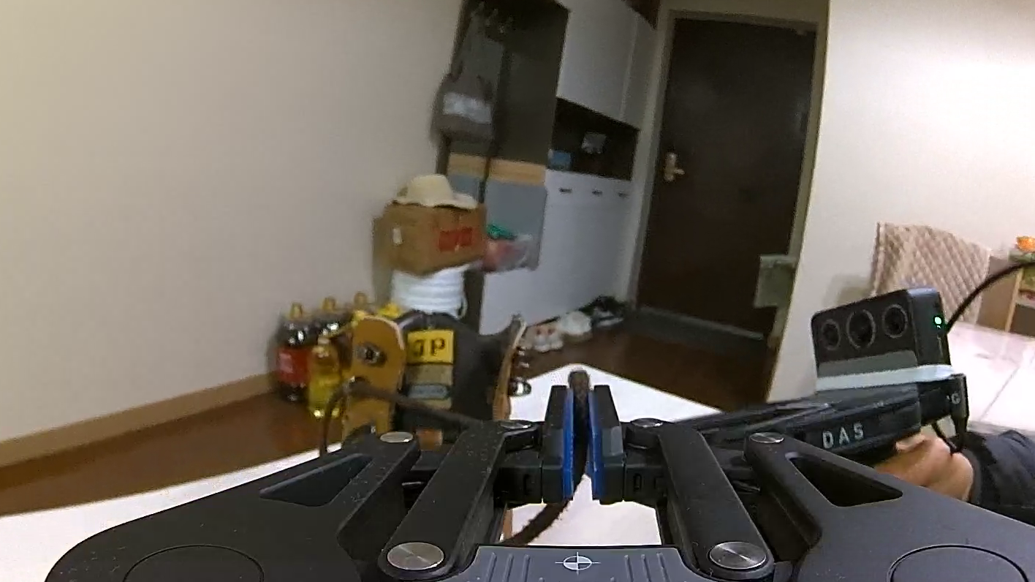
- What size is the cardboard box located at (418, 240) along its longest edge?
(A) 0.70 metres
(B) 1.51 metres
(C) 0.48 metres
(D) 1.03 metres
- C
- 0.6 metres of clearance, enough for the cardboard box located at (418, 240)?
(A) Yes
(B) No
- A
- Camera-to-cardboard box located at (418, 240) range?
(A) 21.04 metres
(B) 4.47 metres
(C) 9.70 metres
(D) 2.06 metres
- D
